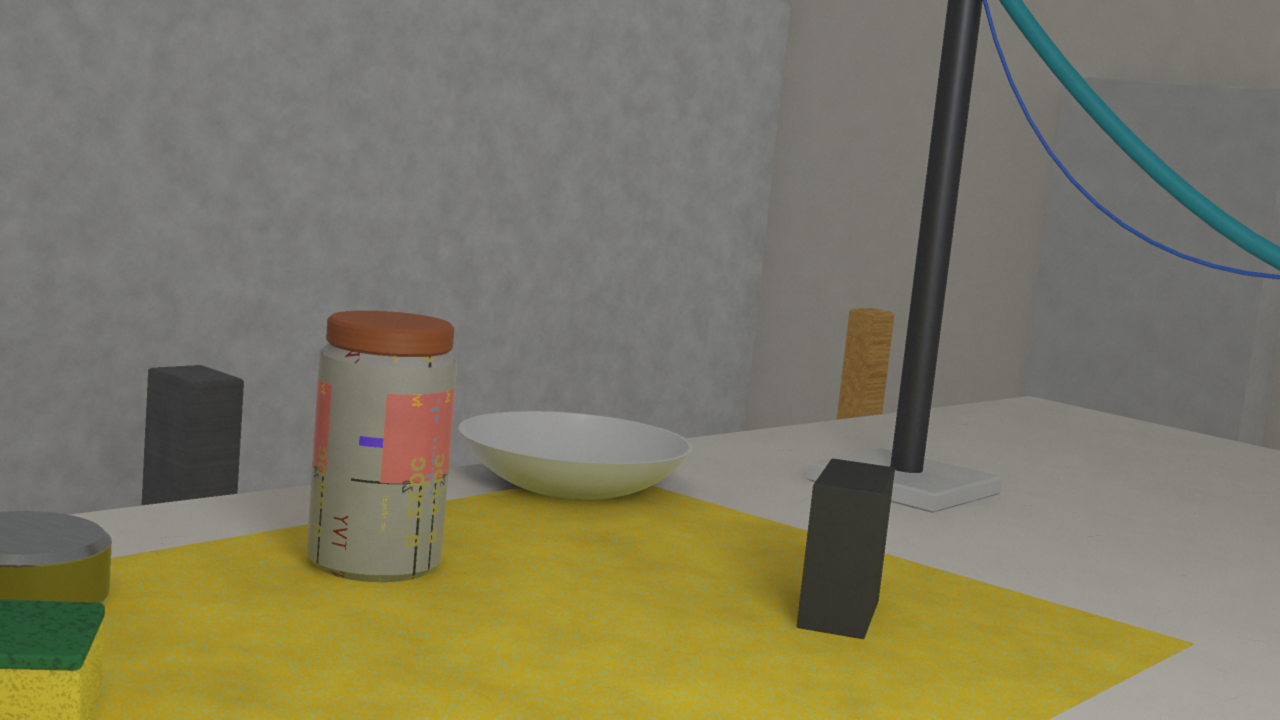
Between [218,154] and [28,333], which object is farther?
[218,154]

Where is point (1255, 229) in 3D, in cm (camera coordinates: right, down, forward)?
(126.3, -26.8, 328.5)

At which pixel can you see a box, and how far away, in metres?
(845,548), 0.858 metres

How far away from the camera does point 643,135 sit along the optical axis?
4.080 m

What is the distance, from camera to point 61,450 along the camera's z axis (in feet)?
10.433

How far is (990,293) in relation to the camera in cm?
392.0

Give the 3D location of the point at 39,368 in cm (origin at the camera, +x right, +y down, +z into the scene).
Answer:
(-117.0, 1.7, 311.9)

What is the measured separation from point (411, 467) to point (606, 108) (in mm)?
3186

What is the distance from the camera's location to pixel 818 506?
0.858 meters

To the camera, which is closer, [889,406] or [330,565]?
[330,565]

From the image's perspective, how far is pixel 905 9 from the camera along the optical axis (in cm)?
407.7

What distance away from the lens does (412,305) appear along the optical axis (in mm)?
3691

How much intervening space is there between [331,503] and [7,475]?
2486 millimetres

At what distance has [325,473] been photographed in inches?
34.37

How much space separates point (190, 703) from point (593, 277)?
11.101ft

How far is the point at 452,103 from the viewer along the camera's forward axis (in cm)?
366.4

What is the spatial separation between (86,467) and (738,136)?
6.364 ft
